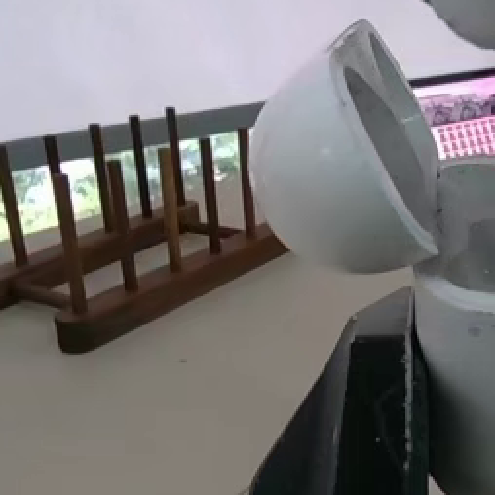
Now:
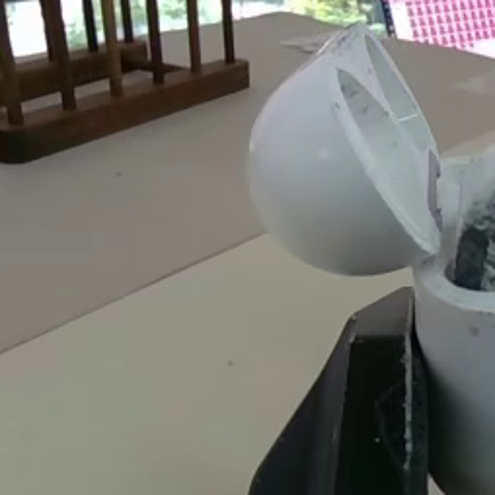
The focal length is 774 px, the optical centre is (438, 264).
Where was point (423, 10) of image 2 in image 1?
[455, 135]
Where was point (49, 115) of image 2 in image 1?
[112, 300]
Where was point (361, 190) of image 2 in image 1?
moved
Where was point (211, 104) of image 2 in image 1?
[267, 267]
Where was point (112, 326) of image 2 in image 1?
out of view
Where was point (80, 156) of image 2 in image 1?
[143, 339]
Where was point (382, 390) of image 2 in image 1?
on the gripper
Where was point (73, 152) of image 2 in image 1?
[135, 335]
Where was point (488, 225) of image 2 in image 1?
moved
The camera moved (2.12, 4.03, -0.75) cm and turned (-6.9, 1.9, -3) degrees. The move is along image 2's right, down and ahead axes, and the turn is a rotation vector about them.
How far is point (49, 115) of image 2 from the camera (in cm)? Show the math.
Same point in image 1: (112, 300)
Lens distortion: small
Corrected for the turn = (112, 300) rotated by (6.9, -1.9, 3) degrees = (81, 188)
Shift in y = 188 − 115 = 73 px
Pixels from centre = 188 − 264 = -76 px
Depth = (focal length × move down − pixels from centre × move ahead) ÷ shift = (774 × 4.03 − (-76) × (-0.75)) ÷ 73 = (3119.22 − 57) ÷ 73 = 3062.22 ÷ 73 = 41.9 cm
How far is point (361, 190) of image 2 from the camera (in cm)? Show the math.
Same point in image 1: it moved, so can't triangulate
Estimated depth ≈ 6.6 cm
